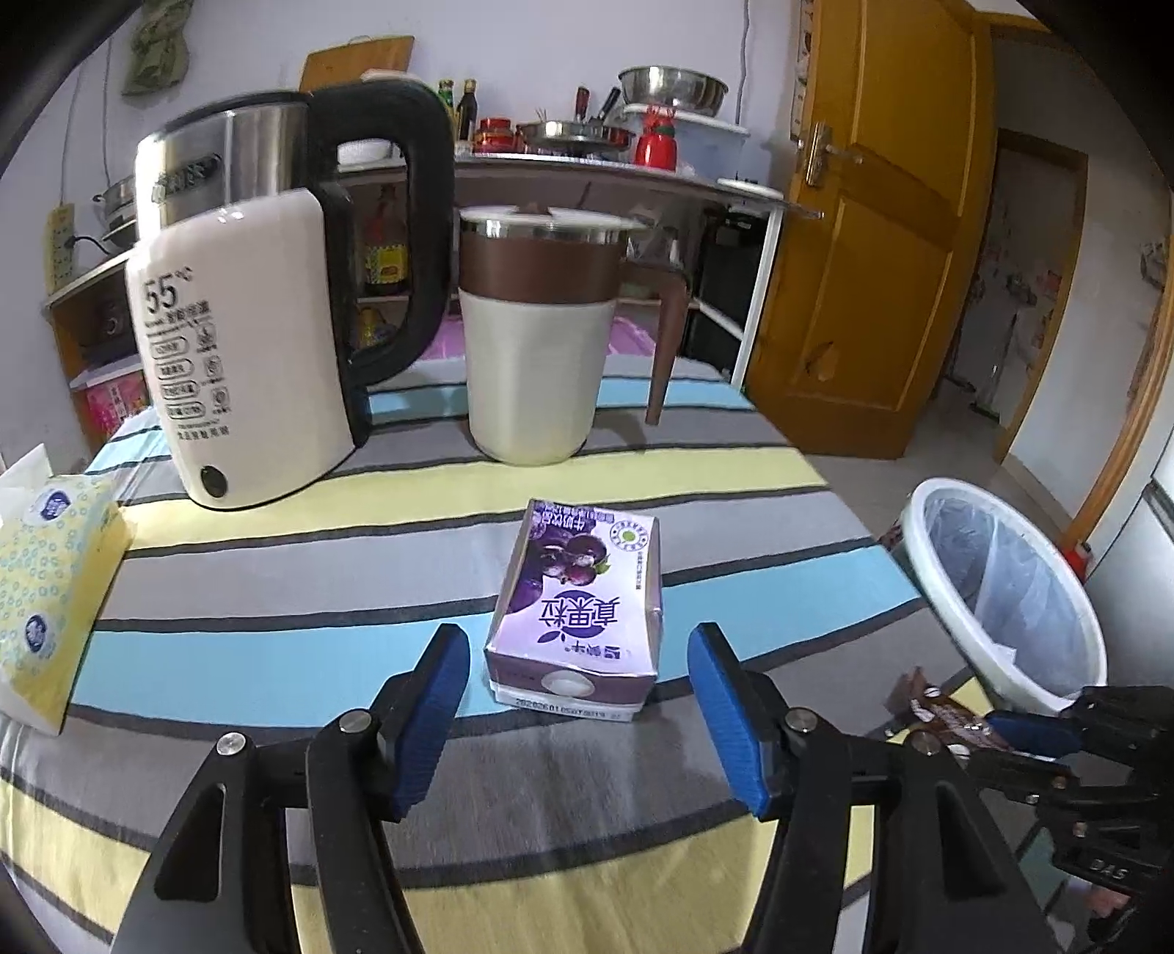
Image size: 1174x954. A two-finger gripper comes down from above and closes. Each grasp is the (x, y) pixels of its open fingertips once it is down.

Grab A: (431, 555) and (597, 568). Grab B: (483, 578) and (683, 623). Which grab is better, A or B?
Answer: B

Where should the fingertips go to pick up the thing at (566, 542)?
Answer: [[480, 613], [675, 638]]

